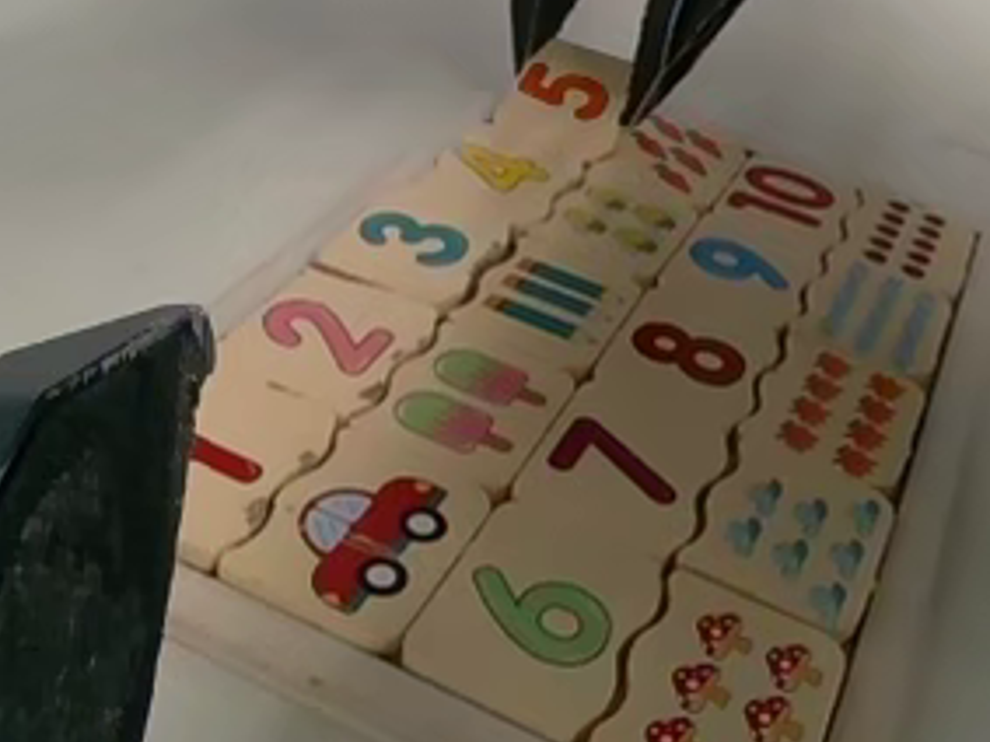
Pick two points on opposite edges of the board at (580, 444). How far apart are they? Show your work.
Real size ~ 12.3 cm
Opposite edges: (265, 298), (925, 604)
Size in the image = sqrt((925 - 265)**2 + (604 - 298)**2) = 727 px
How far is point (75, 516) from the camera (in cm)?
7.7
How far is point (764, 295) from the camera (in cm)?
28.1
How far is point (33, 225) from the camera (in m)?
0.256
